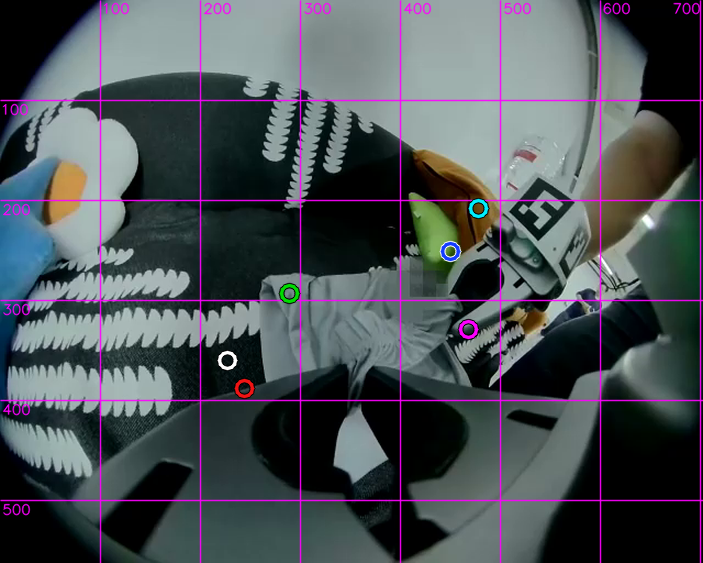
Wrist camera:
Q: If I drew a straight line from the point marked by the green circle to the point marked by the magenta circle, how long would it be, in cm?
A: Roughly 20.6 centimetres in a straight line.
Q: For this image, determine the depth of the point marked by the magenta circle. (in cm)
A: Somewhere near 15.6 centimetres.
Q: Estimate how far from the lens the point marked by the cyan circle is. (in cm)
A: About 26.8 centimetres from the camera.
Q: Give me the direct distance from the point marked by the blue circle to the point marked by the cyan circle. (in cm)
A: It's about 12.4 centimetres.
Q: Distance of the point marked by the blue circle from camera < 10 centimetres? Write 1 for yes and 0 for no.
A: 0
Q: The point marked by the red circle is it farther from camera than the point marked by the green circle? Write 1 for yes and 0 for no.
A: 0
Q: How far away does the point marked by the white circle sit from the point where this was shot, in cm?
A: The point marked by the white circle sits about 13.9 centimetres away.
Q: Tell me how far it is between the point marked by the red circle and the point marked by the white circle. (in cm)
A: ~3.5 centimetres
